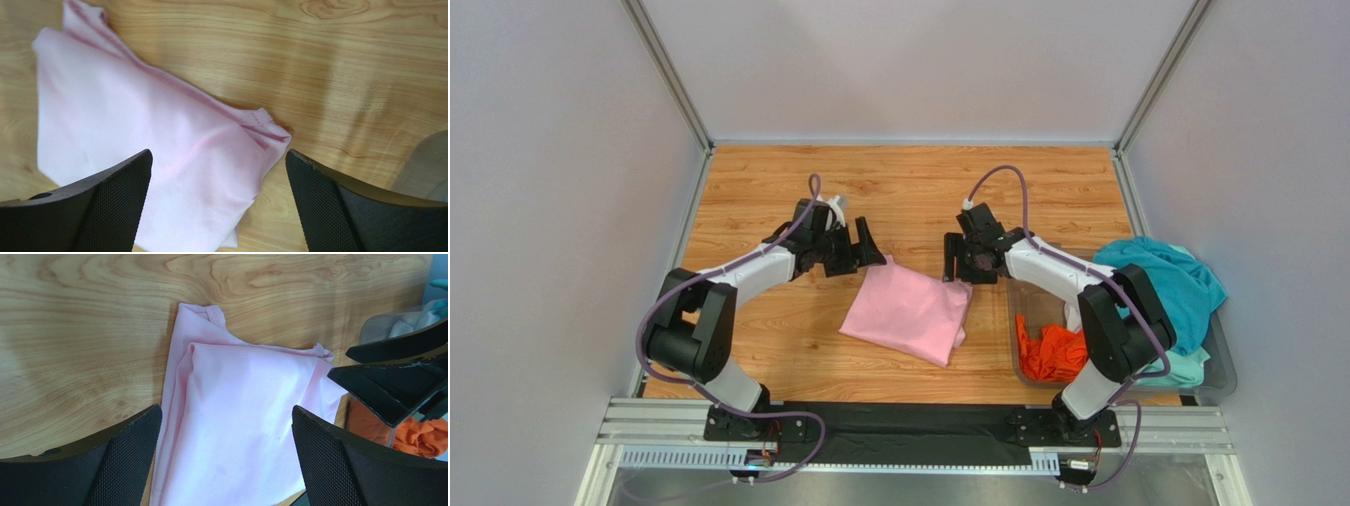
> distance gripper fingertips→the pink t-shirt at (237, 422)?
(A) 40 mm
(B) 74 mm
B
